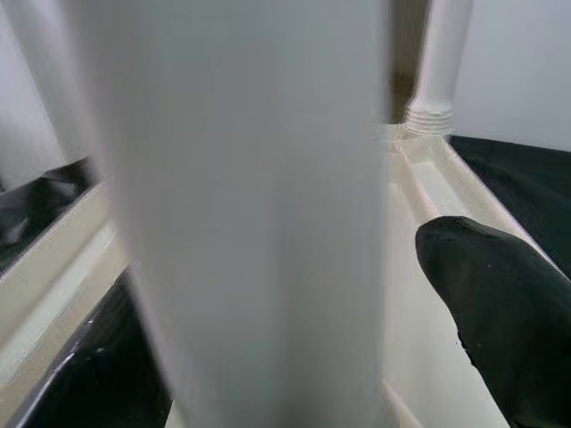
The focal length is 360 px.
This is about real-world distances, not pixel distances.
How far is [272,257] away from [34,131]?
1047 mm

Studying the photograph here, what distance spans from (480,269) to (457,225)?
0.017 metres

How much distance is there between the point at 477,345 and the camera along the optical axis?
0.072 meters

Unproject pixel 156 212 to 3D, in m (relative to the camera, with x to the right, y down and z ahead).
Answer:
(-0.019, 0.000, 0.052)

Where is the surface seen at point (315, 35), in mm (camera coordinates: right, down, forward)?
(5, -31, 64)

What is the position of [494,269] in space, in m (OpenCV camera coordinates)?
(0.040, 0.011, 0.068)

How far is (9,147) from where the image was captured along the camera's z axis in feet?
2.901

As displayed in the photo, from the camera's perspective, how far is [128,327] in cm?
5.8

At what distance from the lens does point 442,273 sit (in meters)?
0.083

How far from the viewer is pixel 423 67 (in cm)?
38.5

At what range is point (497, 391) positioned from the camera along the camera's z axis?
0.072 metres

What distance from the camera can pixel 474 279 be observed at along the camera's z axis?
7.2 centimetres

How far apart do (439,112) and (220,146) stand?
1.370 feet

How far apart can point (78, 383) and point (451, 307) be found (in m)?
0.074

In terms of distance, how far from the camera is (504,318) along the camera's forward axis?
64 mm

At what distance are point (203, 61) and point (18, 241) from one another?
0.387m

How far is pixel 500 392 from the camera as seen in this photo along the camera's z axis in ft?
0.230
